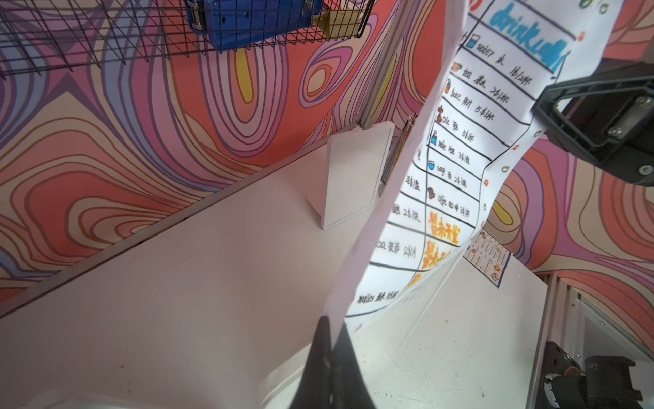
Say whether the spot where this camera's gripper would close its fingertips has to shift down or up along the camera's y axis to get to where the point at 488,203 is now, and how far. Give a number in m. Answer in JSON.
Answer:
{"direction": "up", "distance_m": 0.049}

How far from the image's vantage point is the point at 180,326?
0.377 meters

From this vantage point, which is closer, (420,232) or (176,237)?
(420,232)

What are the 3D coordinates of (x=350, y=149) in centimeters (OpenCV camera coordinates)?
(4.3, -9.3, 44.2)

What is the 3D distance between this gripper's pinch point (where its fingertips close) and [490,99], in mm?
197

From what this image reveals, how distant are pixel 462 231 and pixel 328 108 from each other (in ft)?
1.927

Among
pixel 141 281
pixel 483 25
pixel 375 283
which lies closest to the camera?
pixel 375 283

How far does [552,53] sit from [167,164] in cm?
52.8

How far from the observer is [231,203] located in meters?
0.525

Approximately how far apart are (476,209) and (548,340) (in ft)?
1.940

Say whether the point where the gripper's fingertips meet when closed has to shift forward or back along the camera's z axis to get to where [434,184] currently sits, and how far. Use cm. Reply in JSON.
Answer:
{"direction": "forward", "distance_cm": 6.7}

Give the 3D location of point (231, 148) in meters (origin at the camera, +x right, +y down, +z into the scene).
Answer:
(-0.217, -0.110, 0.513)

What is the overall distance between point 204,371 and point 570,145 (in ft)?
1.699

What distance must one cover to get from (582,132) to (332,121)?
61.5 cm

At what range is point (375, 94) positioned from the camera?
0.770 metres

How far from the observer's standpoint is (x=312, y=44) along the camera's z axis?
0.490 metres

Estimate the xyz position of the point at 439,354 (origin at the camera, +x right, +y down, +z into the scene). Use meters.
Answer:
(0.219, 0.282, 0.450)

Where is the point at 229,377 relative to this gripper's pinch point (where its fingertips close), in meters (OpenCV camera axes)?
(-0.155, 0.207, 0.260)

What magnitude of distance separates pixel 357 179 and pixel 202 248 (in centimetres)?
34.6

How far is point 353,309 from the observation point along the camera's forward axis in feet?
0.342

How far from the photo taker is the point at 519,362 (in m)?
0.481

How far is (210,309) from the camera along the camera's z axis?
40.1 centimetres

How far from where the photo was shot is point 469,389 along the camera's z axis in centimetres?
42.9

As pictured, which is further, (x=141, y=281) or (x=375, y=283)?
(x=141, y=281)

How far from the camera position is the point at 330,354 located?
0.239 feet

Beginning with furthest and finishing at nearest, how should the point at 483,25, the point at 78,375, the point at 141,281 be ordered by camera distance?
the point at 141,281
the point at 78,375
the point at 483,25

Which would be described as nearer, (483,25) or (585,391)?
(483,25)
